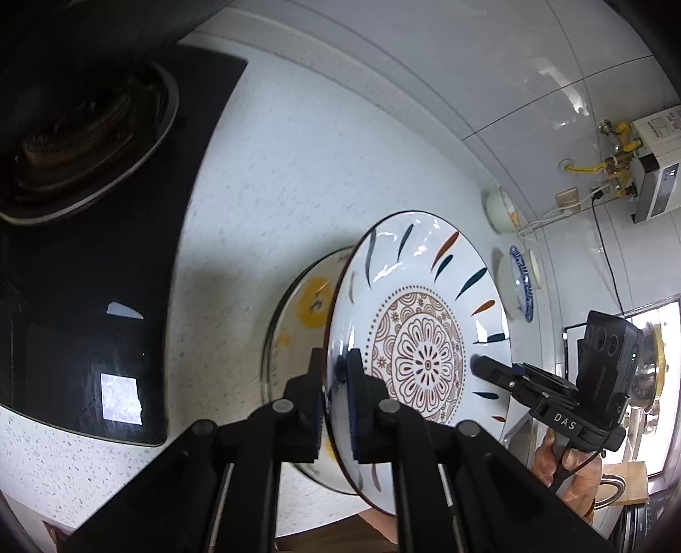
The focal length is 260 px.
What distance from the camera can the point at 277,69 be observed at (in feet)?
0.851

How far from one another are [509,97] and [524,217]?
518mm

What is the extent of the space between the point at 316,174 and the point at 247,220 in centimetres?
10.1

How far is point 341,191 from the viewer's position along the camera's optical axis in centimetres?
27.5

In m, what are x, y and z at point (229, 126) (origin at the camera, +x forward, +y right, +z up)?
(0.208, -0.107, 0.157)

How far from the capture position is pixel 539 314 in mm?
705

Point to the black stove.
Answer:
[98, 297]

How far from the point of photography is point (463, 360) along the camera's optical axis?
0.196 m

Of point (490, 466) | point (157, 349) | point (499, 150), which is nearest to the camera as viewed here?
point (490, 466)

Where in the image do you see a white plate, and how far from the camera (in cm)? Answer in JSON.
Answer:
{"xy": [425, 306], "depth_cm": 18.8}

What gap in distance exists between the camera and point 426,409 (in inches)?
6.50

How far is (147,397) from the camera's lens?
12.3 centimetres

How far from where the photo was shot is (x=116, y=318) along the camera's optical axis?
0.122 m

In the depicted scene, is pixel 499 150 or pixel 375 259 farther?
pixel 499 150

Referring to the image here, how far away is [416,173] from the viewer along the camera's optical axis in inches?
14.85

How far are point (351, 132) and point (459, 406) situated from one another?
343mm

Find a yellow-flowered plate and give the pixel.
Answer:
(298,323)

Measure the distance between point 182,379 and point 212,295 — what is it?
0.216ft

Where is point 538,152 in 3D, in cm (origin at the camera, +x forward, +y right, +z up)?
(41.2, 46.9, 30.7)

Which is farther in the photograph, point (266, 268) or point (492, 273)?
point (492, 273)
